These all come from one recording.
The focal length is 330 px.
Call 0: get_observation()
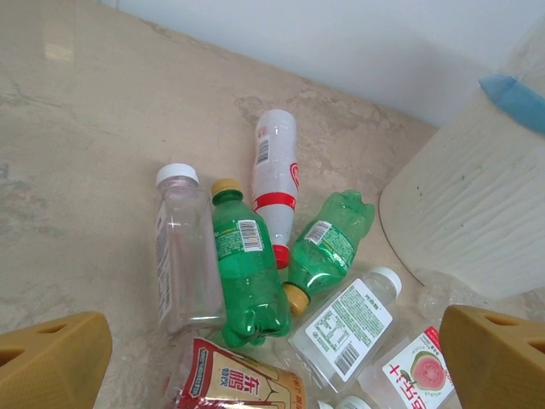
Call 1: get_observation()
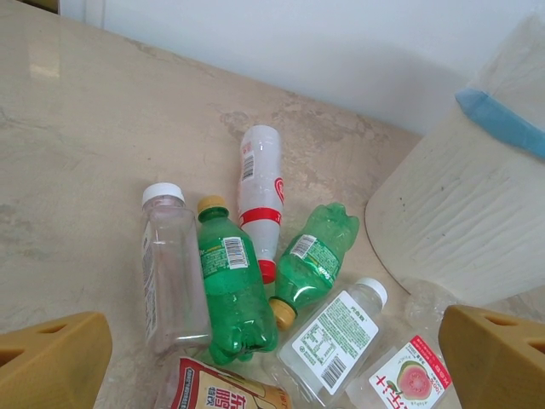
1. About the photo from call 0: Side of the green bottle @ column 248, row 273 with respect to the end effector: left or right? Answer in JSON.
{"result": "left"}
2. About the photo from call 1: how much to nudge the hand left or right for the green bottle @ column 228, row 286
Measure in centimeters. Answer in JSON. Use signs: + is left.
{"left_cm": 3.6}
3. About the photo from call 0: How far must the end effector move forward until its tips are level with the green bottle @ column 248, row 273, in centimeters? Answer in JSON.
{"result_cm": 15.4}
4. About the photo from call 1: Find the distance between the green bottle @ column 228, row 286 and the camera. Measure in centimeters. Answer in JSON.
{"result_cm": 28.1}
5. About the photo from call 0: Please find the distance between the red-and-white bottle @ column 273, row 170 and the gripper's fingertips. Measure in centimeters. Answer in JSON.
{"result_cm": 29.1}
